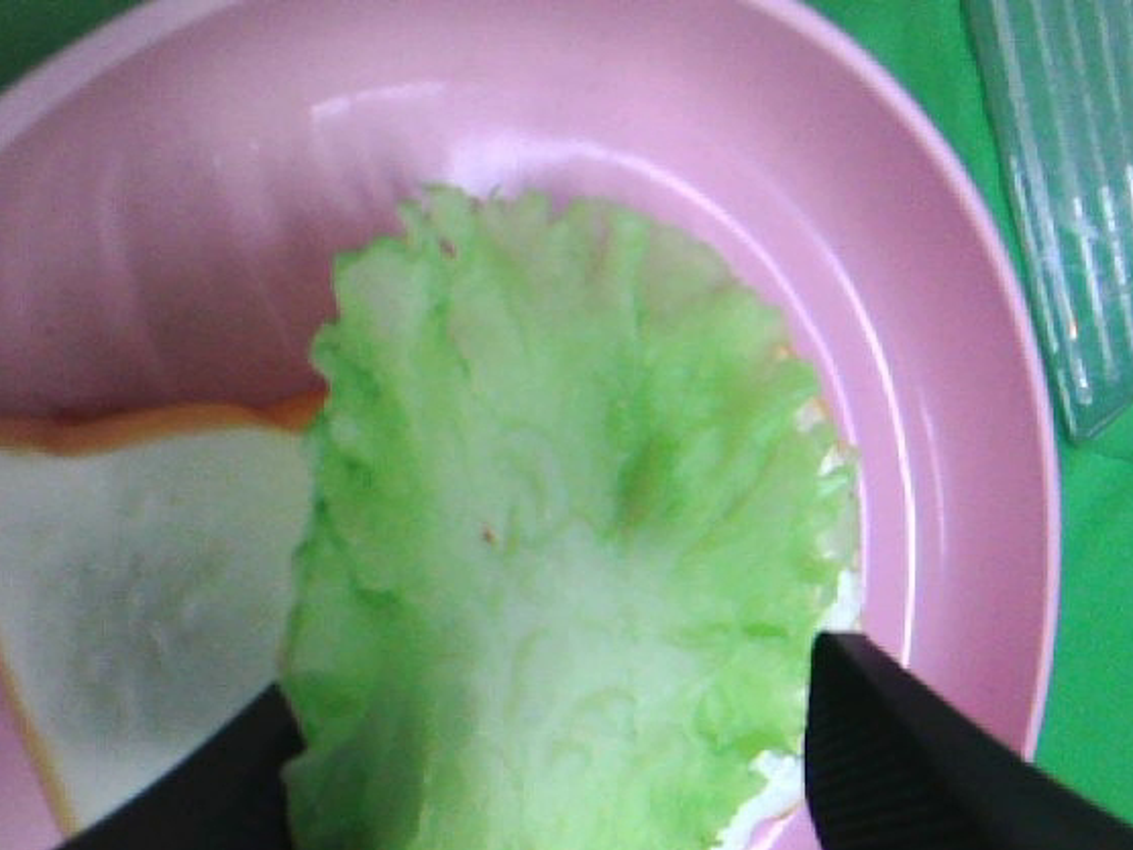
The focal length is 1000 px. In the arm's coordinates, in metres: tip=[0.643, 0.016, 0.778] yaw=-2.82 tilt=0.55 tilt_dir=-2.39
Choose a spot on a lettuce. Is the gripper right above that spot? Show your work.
Lettuce: pixel (577, 549)
Where the gripper would land: (518, 665)
Error right in the picture ≈ 0.009 m
Error up in the picture ≈ 0.015 m
Picture right, in the arm's axes = (cos(yaw), sin(yaw)) = (cos(-2.82), sin(-2.82)) = (-0.949, -0.316)
Picture up, in the arm's axes = (-sin(yaw), cos(yaw)) = (0.316, -0.949)
Move = error right * picture right + error up * picture up = 0.009 * (-0.949, -0.316) + 0.015 * (0.316, -0.949) = (-0.004, -0.017) m
Goal = tip + move = (0.643, 0.016) + (-0.004, -0.017) = (0.639, -0.001) m
Length of the move = sqrt((-0.004)^2 + (-0.017)^2) = 0.017 m
Lined up (within 0.02 m)? 0.017 < 0.02, so yes
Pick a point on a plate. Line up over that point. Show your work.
Plate: pixel (143, 213)
Where the gripper would land: (518, 665)
Error right in the picture ≈ -0.042 m
Error up in the picture ≈ 0.058 m
Picture right, in the arm's axes = (cos(yaw), sin(yaw)) = (cos(-2.82), sin(-2.82)) = (-0.949, -0.316)
Picture up, in the arm's axes = (-sin(yaw), cos(yaw)) = (0.316, -0.949)
Move = error right * picture right + error up * picture up = -0.042 * (-0.949, -0.316) + 0.058 * (0.316, -0.949) = (0.058, -0.042) m
Goal = tip + move = (0.643, 0.016) + (0.058, -0.042) = (0.701, -0.026) m
Length of the move = sqrt(0.058^2 + (-0.042)^2) = 0.072 m
Lined up to begin with (within 0.02 m)? 0.072 >= 0.02, so no
